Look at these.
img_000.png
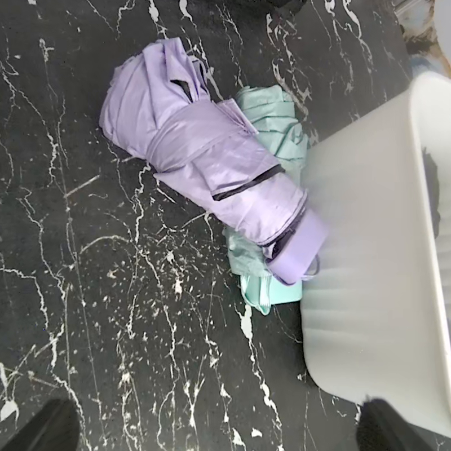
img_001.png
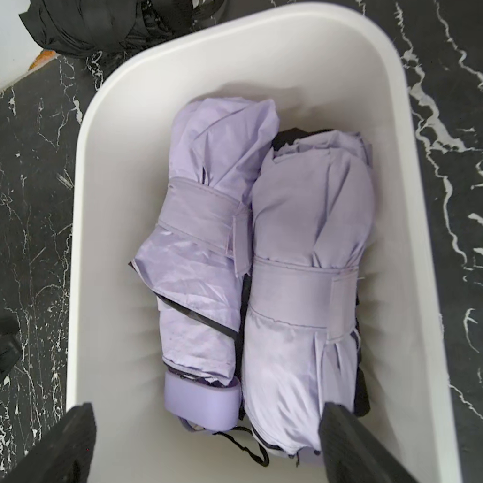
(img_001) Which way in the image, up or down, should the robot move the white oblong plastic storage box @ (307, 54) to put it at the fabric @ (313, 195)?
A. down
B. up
A
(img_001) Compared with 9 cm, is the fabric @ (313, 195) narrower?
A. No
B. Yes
B
